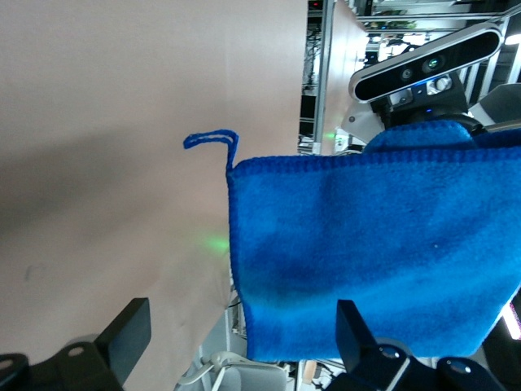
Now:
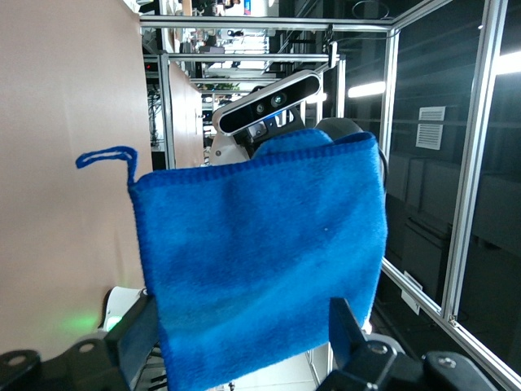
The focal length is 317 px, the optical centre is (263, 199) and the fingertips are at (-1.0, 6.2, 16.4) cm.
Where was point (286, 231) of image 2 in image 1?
[384, 240]
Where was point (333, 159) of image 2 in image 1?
[463, 166]
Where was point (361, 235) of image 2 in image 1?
[485, 260]
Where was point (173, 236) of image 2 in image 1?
[263, 224]
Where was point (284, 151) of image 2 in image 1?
[402, 146]
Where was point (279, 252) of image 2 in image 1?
[372, 260]
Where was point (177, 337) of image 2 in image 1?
[260, 309]
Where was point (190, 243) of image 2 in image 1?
[279, 233]
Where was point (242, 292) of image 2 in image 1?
[323, 292]
